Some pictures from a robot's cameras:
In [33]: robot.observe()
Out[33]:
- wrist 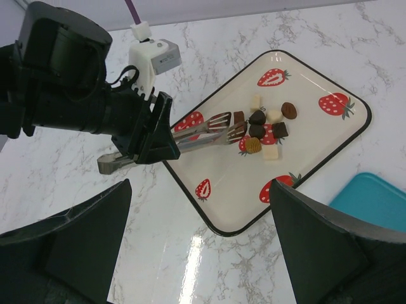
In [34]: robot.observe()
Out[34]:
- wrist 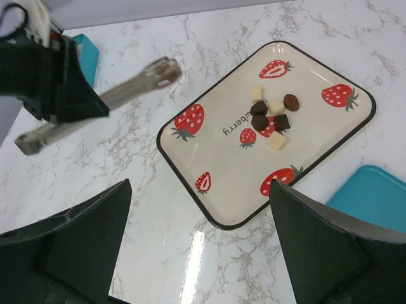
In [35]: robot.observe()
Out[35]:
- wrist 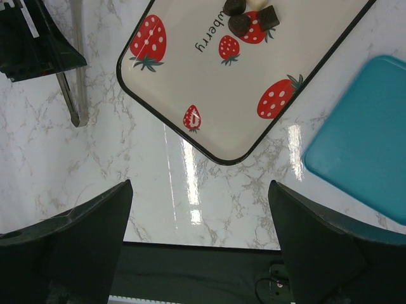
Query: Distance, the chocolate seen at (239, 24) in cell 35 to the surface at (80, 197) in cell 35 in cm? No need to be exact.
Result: 43
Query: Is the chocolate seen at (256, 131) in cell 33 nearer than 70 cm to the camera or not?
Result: Yes.
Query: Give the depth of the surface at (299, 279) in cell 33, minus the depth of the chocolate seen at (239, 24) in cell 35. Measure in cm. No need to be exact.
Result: -25
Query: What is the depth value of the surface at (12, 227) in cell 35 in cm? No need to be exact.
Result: 56
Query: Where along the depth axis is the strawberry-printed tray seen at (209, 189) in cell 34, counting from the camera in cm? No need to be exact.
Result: 46
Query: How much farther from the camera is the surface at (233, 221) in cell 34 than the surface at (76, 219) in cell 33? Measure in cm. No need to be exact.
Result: 33
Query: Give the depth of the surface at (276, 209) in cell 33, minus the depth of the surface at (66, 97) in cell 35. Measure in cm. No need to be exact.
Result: -31
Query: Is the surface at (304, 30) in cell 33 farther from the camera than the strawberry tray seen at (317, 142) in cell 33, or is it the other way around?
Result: surface at (304, 30) in cell 33
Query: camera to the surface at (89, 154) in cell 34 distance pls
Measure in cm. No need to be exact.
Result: 59
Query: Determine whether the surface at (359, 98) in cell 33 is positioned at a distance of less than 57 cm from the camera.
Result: Yes.
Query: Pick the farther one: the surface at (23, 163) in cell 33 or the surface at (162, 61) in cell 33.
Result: surface at (23, 163) in cell 33
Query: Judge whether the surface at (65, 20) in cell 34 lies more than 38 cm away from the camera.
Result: Yes.
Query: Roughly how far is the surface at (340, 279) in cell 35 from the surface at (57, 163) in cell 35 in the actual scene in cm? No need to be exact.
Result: 54
